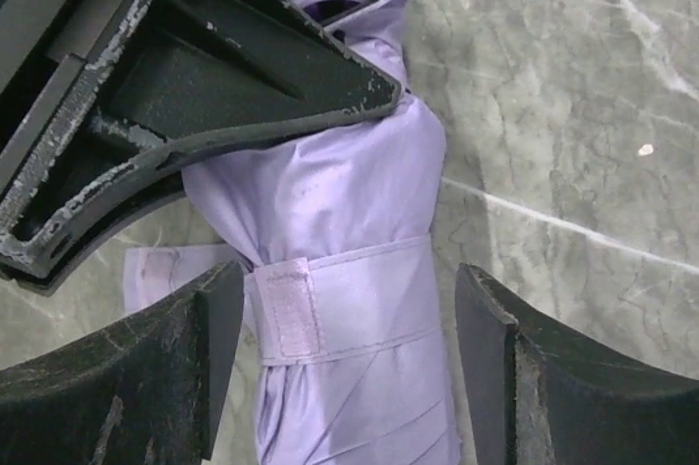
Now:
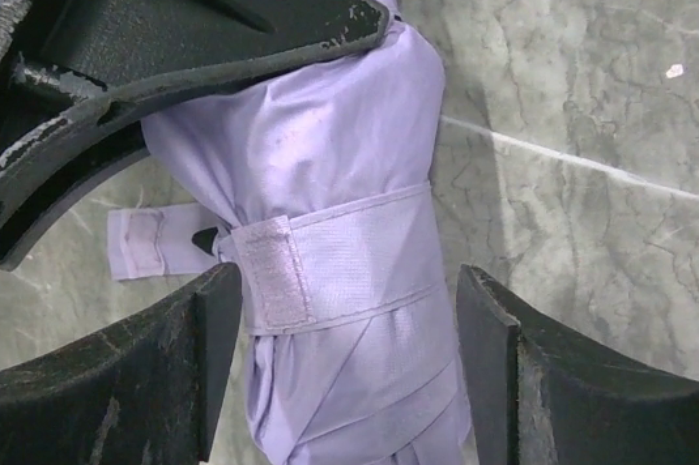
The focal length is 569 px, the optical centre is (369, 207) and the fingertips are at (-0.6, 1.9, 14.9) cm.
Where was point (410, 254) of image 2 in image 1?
[413, 297]
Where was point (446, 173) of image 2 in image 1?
[444, 228]
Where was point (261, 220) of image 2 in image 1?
[283, 260]
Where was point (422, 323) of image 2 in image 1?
[421, 359]
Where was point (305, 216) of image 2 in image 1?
[322, 258]
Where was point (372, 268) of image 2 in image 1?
[379, 307]
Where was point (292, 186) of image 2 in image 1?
[312, 231]
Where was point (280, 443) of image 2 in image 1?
out of view
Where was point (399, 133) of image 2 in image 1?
[406, 190]
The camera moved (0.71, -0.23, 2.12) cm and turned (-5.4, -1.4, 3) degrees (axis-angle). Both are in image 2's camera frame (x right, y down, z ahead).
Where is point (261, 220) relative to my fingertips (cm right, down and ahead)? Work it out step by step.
Match in image 1: (283, 260)
Lens distortion: small
Corrected for the turn = (283, 260) rotated by (5.4, 1.4, -3) degrees = (299, 210)
Disparity in x = 299 − 261 = 38 px
Pixels from centre = 299 − 369 = -70 px
Depth = (focal length × move right − pixels from centre × move ahead) ÷ disparity = (569 × 0.71 − (-70) × 2.12) ÷ 38 = (403.99 − (-148.4)) ÷ 38 = 552.39 ÷ 38 = 14.5 cm
Right of the camera = (x − centre x) × depth ÷ focal length = (261 − 369) × 14.5 ÷ 569 = -2.8 cm
Down from the camera = (y − centre y) × depth ÷ focal length = (220 − 207) × 14.5 ÷ 569 = 0.3 cm
Offset = (right, down, depth) − fingertips = (-2.8, 0.3, 14.5) − (-0.6, 1.9, 14.9) = (-2.2, -1.6, -0.4) cm
Between the fingers? maybe
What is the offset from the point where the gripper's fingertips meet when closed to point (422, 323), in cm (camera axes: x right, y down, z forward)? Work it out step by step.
Match in image 1: (421, 359)
Lens distortion: small
Corrected for the turn = (421, 359) rotated by (5.4, 1.4, -3) degrees = (440, 300)
Disparity in y = 300 − 323 = -23 px
Pixels from centre = 300 − 207 = 93 px
Depth = (focal length × move down − pixels from centre × move ahead) ÷ disparity = (569 × (-0.23) − 93 × 2.12) ÷ (-23) = (-130.87 − 197.16) ÷ (-23) = -328.03 ÷ (-23) = 14.3 cm
Right of the camera = (x − centre x) × depth ÷ focal length = (422 − 369) × 14.3 ÷ 569 = 1.3 cm
Down from the camera = (y − centre y) × depth ÷ focal length = (323 − 207) × 14.3 ÷ 569 = 2.9 cm
Offset = (right, down, depth) − fingertips = (1.3, 2.9, 14.3) − (-0.6, 1.9, 14.9) = (1.9, 1.0, -0.6) cm
Between the fingers? yes
